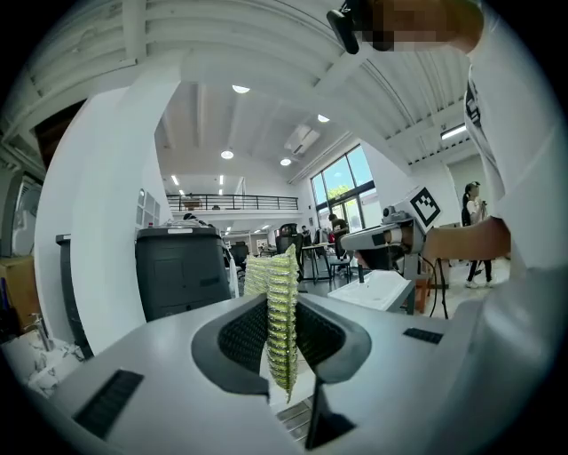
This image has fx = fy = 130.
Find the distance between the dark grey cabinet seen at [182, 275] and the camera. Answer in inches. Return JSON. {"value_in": 23.3}
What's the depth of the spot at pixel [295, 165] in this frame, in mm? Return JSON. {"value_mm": 6649}
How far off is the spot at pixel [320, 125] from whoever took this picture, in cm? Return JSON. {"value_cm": 430.3}
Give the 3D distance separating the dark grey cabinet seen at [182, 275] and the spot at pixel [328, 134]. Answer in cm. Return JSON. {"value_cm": 614.2}
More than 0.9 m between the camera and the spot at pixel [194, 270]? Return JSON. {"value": false}
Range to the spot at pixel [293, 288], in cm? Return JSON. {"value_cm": 9.6}
